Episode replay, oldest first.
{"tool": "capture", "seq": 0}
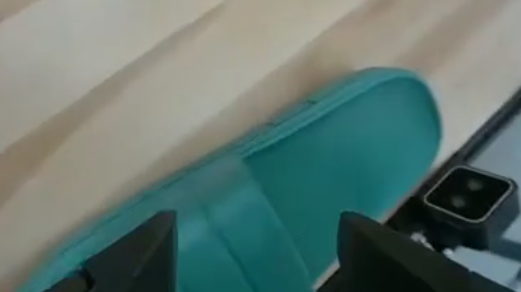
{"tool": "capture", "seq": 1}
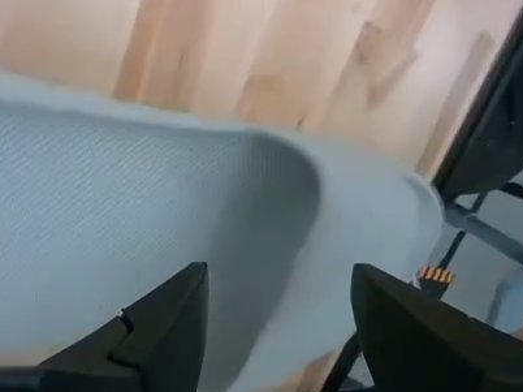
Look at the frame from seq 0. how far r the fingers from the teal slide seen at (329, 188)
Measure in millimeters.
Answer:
190mm
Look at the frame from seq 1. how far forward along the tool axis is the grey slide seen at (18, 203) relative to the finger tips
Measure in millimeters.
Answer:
23mm
